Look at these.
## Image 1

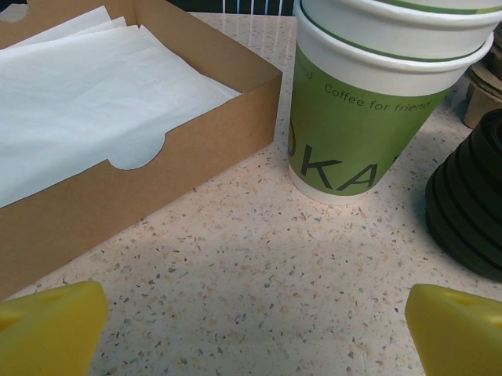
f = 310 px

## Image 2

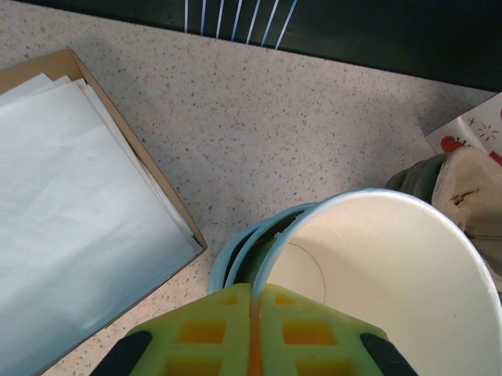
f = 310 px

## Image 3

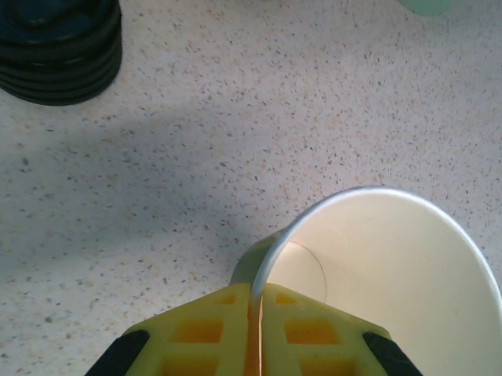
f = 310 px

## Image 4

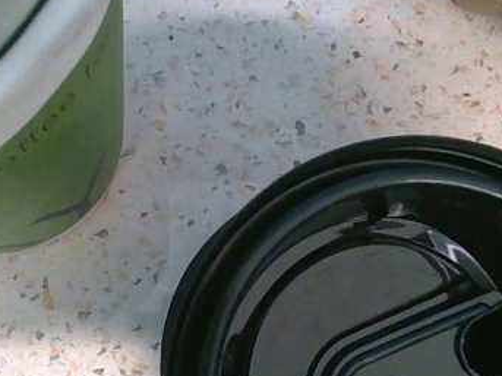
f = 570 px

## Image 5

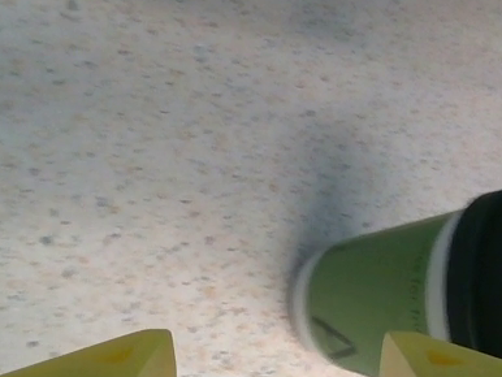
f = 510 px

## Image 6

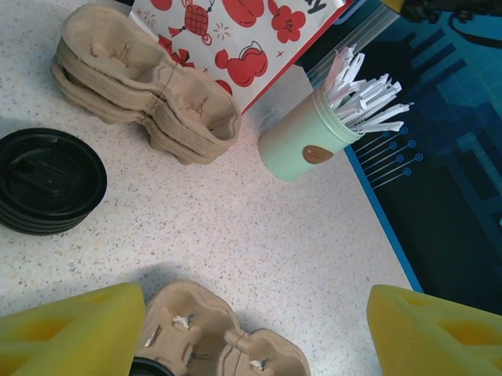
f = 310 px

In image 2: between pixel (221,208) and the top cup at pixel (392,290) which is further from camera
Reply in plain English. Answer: For pixel (221,208) versus the top cup at pixel (392,290), the deeper object is pixel (221,208).
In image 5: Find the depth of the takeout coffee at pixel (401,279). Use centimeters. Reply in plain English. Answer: From the lens, the takeout coffee at pixel (401,279) is about 19.2 cm away.
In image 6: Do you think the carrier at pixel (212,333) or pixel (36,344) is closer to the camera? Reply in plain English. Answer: In the comparison between the carrier at pixel (212,333) and pixel (36,344), the closer to the camera is pixel (36,344).
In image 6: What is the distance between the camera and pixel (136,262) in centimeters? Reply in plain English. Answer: In camera coordinates, pixel (136,262) has a depth of 32.8 cm.
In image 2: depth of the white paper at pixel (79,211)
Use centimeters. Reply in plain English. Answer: The distance from the camera to the white paper at pixel (79,211) is 26.1 cm.
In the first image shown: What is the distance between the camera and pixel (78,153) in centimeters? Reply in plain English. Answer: Pixel (78,153) is at a depth of 19.7 cm.
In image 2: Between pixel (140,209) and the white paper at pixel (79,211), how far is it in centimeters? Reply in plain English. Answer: The real-world distance between the white paper at pixel (79,211) and pixel (140,209) is approximately 5.1 cm.
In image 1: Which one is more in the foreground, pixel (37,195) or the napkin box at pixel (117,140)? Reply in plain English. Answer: Between pixel (37,195) and the napkin box at pixel (117,140), the one that comes first in depth is pixel (37,195).
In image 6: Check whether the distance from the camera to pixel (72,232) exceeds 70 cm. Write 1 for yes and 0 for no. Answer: 0
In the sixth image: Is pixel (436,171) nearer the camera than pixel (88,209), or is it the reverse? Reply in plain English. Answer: Weighing pixel (436,171) against pixel (88,209) for camera distance, the nearer is pixel (88,209).
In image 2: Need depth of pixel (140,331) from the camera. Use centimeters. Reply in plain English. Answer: The distance from the camera to pixel (140,331) is 6.3 cm.
